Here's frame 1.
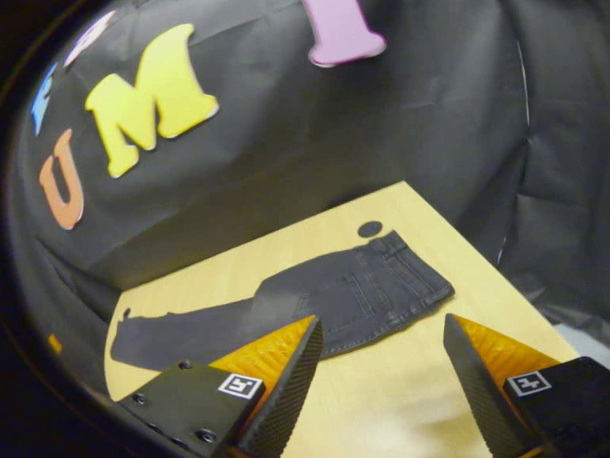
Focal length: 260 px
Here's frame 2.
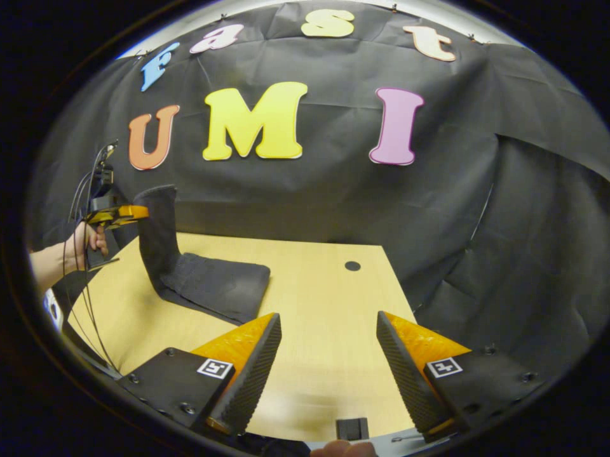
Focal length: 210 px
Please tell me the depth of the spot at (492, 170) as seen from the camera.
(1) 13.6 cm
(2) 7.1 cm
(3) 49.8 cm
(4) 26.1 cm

3

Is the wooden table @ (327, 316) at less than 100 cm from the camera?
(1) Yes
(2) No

1

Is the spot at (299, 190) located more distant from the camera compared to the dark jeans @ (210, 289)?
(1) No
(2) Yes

2

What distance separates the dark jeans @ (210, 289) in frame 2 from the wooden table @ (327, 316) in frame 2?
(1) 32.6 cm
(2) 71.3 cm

1

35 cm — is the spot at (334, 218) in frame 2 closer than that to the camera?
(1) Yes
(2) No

2

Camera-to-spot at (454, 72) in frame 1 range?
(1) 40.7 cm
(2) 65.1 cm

1

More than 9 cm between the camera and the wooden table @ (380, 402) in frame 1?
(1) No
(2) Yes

2

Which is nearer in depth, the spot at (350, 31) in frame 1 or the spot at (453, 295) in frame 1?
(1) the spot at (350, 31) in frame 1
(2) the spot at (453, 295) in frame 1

2

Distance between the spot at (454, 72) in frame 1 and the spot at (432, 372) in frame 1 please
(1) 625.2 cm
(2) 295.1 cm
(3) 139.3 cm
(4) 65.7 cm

4

